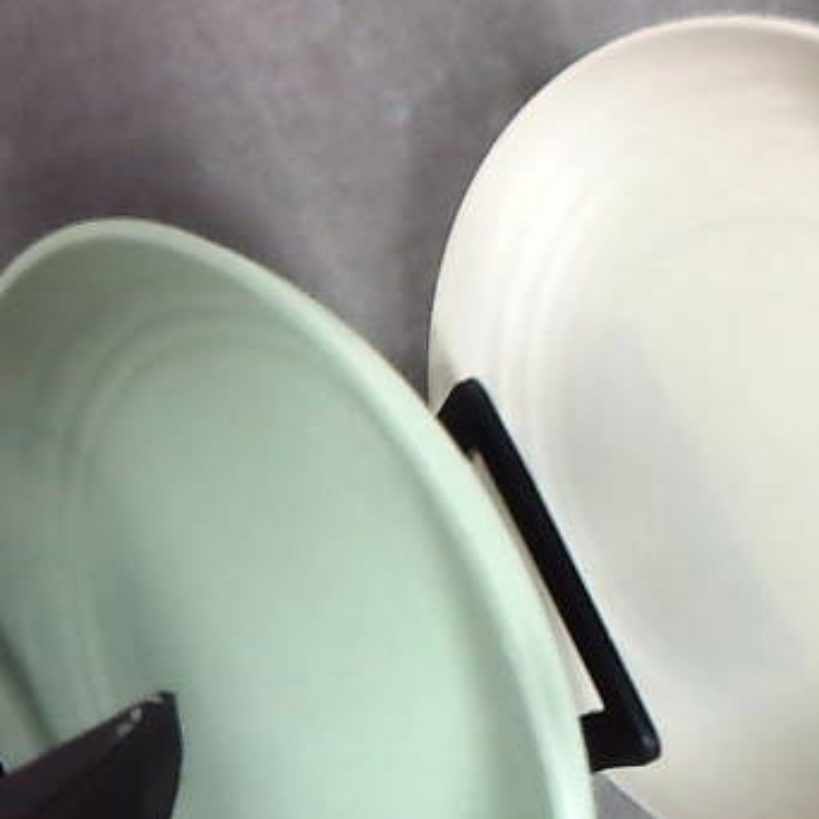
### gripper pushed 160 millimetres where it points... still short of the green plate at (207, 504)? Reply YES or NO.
NO.

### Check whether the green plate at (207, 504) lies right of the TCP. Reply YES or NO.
NO.

